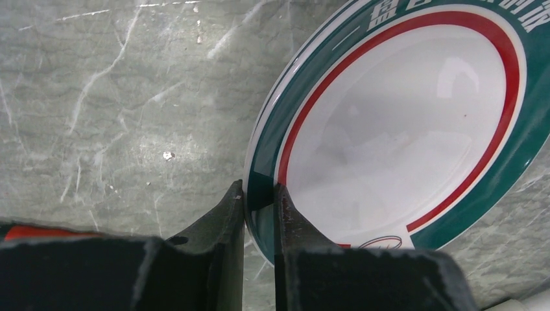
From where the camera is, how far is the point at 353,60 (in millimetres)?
127

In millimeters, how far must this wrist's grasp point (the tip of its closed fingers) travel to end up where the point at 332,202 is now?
59

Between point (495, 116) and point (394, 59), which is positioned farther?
point (495, 116)

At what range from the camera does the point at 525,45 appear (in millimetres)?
144

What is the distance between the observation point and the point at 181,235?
8.2cm

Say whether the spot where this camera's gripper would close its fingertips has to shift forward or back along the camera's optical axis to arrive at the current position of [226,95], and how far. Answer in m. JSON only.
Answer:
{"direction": "forward", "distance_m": 0.027}

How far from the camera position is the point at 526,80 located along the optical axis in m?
0.159

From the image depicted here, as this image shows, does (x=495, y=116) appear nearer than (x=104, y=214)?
Yes

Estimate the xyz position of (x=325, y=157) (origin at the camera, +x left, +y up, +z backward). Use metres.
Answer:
(-0.030, 0.000, -0.163)

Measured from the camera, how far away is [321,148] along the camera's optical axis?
0.517 ft

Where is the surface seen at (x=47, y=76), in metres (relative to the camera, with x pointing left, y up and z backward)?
(0.134, 0.048, -0.164)

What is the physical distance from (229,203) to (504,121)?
181mm

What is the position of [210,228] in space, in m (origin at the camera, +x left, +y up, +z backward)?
(0.019, -0.022, -0.085)

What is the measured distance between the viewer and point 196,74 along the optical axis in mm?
170

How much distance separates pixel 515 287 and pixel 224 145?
31.5 centimetres

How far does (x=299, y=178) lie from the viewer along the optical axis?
161 millimetres

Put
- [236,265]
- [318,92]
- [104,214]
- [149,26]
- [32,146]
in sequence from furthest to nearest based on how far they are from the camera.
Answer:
[104,214]
[32,146]
[149,26]
[318,92]
[236,265]

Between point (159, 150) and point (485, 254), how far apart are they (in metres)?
0.292

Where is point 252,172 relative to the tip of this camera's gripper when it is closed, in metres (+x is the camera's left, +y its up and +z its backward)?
(0.004, 0.011, 0.020)

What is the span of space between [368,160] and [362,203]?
0.113 feet

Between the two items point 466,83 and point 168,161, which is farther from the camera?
point 168,161

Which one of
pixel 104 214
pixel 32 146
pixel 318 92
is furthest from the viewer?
pixel 104 214

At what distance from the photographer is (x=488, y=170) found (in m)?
0.194

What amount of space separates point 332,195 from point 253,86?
86mm

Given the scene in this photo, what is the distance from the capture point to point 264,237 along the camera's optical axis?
148 mm

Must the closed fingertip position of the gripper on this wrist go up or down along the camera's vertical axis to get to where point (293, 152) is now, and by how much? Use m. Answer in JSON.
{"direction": "up", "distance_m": 0.020}

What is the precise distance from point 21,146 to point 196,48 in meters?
0.132
